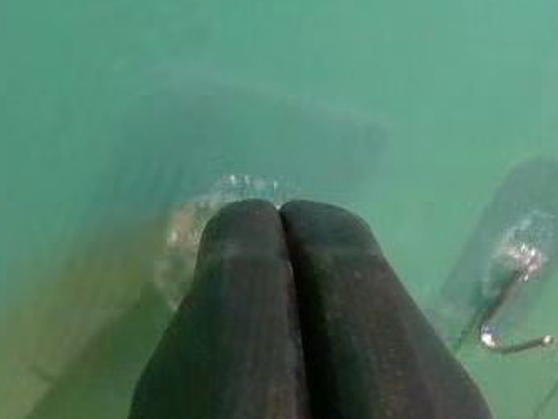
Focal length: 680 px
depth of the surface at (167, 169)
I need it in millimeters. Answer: I'd say 101 mm.
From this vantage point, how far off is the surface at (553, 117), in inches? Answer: I'd say 6 in.
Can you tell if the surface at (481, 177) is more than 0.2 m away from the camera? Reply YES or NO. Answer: NO.
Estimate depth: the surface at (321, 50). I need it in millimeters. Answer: I'd say 105 mm.
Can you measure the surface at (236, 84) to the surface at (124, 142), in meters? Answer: Just about 0.02 m.
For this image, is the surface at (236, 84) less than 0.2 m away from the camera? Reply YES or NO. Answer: YES.
